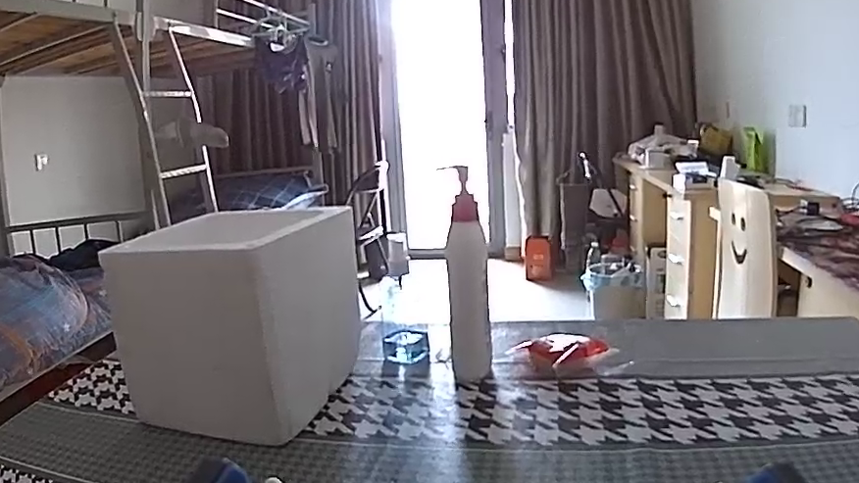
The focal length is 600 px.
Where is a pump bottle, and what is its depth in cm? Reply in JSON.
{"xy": [468, 294], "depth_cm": 53.5}
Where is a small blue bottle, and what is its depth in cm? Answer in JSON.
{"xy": [407, 347], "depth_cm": 60.3}
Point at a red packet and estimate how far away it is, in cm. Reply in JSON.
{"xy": [561, 355], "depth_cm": 56.2}
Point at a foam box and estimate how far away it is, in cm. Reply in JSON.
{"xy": [240, 314], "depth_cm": 40.9}
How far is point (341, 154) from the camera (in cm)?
389.8
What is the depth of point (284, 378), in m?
0.44
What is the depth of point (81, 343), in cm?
147.0
